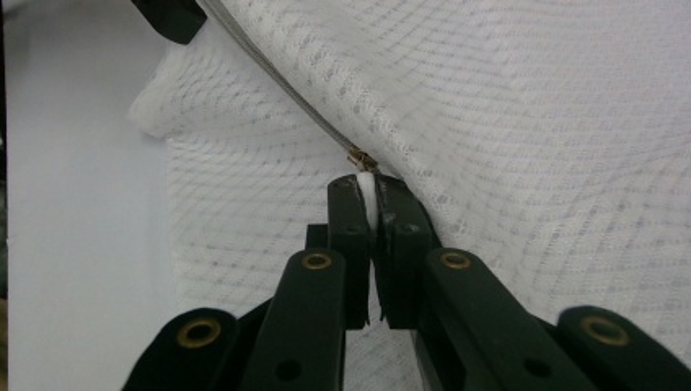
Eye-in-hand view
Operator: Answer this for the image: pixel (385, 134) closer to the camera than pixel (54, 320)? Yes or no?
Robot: Yes.
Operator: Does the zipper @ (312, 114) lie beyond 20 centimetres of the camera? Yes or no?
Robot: No.
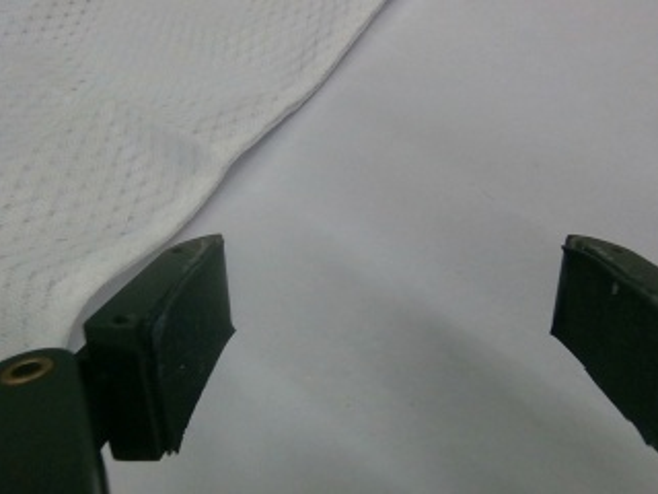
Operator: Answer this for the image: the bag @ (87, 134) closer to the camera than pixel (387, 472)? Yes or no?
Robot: No.
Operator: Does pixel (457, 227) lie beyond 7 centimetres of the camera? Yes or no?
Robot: Yes.
